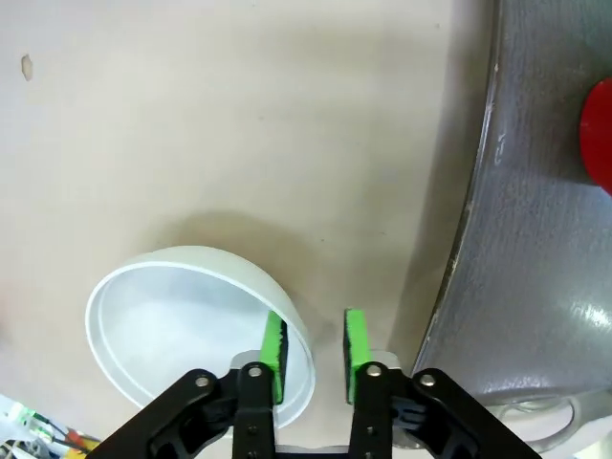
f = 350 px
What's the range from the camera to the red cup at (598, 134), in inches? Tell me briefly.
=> The red cup at (598, 134) sits 4.6 inches from the camera.
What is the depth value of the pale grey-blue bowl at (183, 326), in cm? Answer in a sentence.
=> In this image, the depth of the pale grey-blue bowl at (183, 326) is roughly 19.7 centimetres.
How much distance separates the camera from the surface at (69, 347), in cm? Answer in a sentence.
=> The camera is separated from the surface at (69, 347) by 22.0 centimetres.
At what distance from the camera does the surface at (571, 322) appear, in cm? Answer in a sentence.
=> The surface at (571, 322) lies at roughly 18.4 centimetres from the camera.
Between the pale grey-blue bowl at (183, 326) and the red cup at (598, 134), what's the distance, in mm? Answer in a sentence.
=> The red cup at (598, 134) lies at a distance from the pale grey-blue bowl at (183, 326) of about 247 millimetres.
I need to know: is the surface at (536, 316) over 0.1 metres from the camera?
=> Yep.
